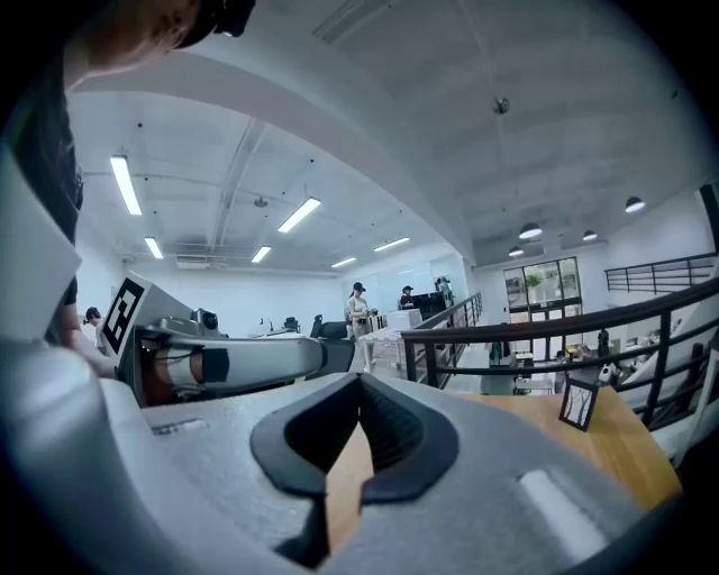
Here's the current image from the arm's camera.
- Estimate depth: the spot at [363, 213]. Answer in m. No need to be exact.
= 4.2
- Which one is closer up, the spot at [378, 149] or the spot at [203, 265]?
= spot at [378, 149]
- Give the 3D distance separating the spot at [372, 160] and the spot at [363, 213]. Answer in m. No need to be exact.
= 3.4
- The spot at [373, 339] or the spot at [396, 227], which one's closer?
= spot at [373, 339]
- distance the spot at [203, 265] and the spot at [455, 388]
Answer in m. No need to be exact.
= 5.9
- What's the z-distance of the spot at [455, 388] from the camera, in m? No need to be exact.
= 1.5
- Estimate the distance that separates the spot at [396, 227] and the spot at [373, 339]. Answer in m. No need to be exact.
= 4.0
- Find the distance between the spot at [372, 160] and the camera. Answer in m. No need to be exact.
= 0.9
